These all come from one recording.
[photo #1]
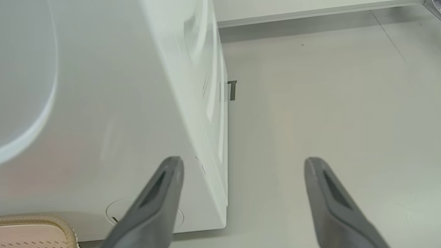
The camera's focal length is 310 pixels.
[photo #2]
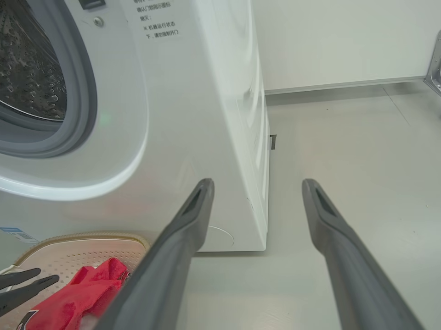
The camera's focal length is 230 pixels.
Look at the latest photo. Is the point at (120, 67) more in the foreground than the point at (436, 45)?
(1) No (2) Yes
2

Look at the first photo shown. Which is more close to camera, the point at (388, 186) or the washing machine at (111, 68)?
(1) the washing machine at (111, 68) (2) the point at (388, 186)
1

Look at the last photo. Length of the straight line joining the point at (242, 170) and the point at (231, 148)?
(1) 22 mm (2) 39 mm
2

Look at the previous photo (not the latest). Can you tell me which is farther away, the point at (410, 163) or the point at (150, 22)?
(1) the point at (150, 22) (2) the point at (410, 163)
2

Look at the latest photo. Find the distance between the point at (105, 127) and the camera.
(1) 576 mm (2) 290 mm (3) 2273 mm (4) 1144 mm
2

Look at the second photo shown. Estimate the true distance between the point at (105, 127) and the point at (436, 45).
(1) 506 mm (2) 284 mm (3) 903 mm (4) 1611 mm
3

